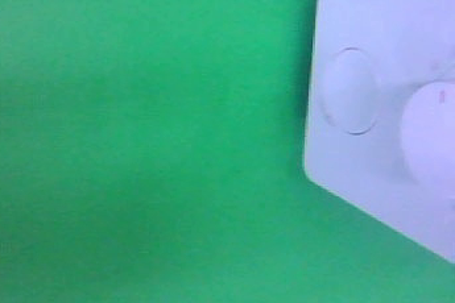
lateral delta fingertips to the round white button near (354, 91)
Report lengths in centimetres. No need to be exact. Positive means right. 6
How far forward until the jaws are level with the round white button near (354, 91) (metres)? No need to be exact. 0.13
